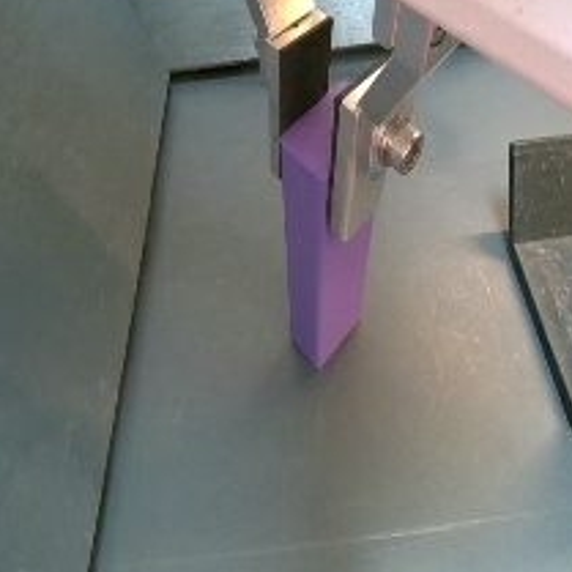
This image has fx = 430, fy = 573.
please estimate depth for the spot at (335,403)
[A] 204 mm [B] 97 mm [C] 46 mm [D] 431 mm
Answer:
[A]
quick check: the spot at (442,524) or the spot at (540,280) closer to cam?
[A] the spot at (540,280) [B] the spot at (442,524)
Answer:
[B]
From the spot at (370,327), how far is the spot at (540,280)?
[A] 145 mm [B] 89 mm [C] 236 mm [D] 54 mm
Answer:
[B]
In the actual world, the spot at (335,403) is how far from the spot at (463,242)?
[A] 51 mm [B] 427 mm [C] 211 mm [D] 104 mm
Answer:
[D]
Estimate the distance from the camera to the spot at (201,99).
[A] 317 mm [B] 92 mm [C] 171 mm [D] 49 mm
Answer:
[A]
